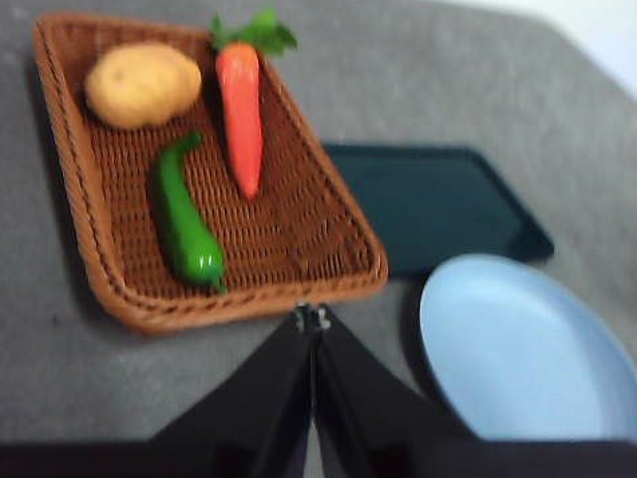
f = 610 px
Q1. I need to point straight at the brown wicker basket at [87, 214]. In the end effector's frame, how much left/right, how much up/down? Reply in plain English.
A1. To line the gripper up with the brown wicker basket at [87, 214] in its own frame, it should move 12.9 cm to the left and 5.8 cm down.

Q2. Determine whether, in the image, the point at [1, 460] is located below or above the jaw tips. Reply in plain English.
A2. In the image, the point at [1, 460] is below the jaw tips.

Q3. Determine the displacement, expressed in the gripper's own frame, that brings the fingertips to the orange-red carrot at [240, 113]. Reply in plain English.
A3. Using the gripper's own axes, the move from the fingertips to the orange-red carrot at [240, 113] is 5.9 cm to the left, 3.3 cm down and 37.2 cm forward.

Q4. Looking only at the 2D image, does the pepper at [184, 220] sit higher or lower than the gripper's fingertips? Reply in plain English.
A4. The pepper at [184, 220] is higher in the 2D image.

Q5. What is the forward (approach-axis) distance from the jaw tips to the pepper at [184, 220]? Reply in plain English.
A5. 25.5 cm more.

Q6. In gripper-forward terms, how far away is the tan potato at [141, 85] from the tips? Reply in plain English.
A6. About 34.1 cm along the axis.

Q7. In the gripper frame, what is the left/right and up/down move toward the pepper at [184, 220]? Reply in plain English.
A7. Aligning the claw with the pepper at [184, 220] in gripper coordinates takes 8.5 cm to the left and 8.0 cm down.

